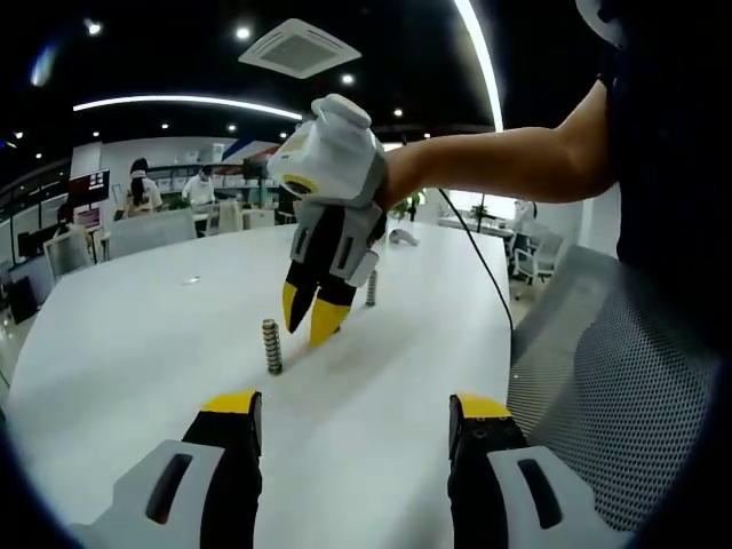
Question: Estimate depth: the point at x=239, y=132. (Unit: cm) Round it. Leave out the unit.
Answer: 392

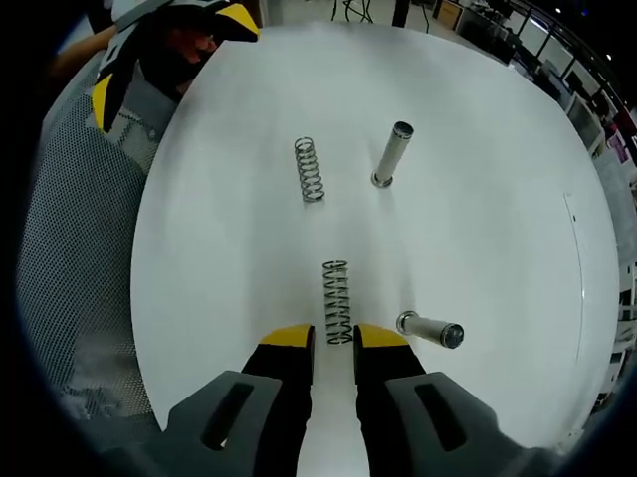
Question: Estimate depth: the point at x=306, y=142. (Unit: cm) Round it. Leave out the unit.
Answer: 16

